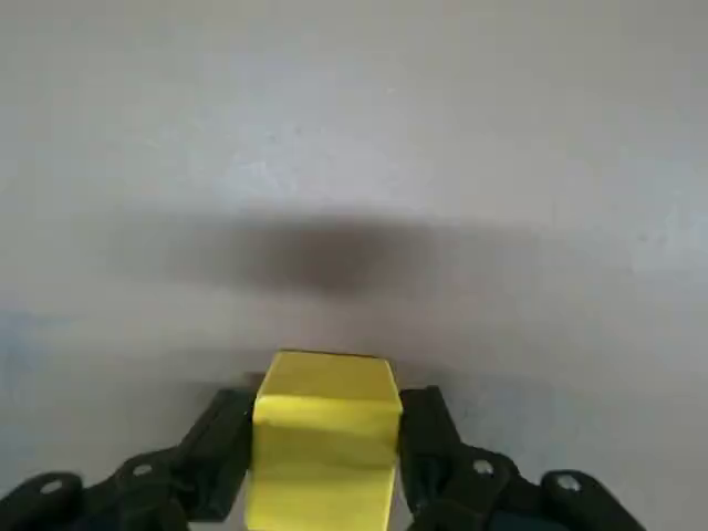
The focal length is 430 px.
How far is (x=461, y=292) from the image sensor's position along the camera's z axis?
184 millimetres

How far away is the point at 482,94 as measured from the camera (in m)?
0.173

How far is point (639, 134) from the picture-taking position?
0.179 m

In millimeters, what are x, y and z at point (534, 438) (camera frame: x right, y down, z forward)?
(82, 78, 196)

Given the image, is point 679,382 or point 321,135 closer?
point 321,135

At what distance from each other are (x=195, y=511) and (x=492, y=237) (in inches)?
5.69

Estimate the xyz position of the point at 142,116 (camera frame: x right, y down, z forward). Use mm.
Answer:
(-85, -60, 167)

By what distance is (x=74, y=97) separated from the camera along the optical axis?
0.165m

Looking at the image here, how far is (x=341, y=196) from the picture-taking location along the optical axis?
0.176 m

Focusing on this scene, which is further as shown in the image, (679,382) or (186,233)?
(679,382)

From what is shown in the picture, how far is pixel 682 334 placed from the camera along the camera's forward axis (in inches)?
7.59

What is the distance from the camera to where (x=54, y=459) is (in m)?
0.185

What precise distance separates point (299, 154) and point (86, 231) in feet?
0.301

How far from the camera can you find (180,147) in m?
0.170

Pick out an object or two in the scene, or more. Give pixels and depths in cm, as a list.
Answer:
- yellow block (325, 437): 13.3 cm

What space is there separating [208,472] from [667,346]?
200 mm

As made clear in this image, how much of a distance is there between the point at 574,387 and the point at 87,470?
0.722ft
